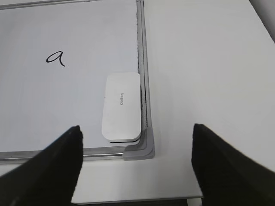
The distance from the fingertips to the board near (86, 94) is 29.4 centimeters.
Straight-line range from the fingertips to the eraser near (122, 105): 23.2 centimeters.
